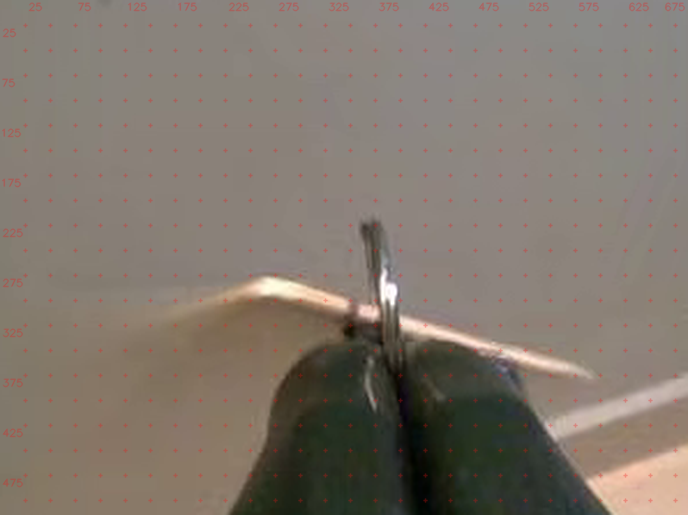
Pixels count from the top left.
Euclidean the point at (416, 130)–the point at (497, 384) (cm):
52
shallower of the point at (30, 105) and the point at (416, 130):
point at (30, 105)
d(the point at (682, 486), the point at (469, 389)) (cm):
93
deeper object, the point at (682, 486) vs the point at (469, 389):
point at (682, 486)
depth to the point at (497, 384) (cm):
8
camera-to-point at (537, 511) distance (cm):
7
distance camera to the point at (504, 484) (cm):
7
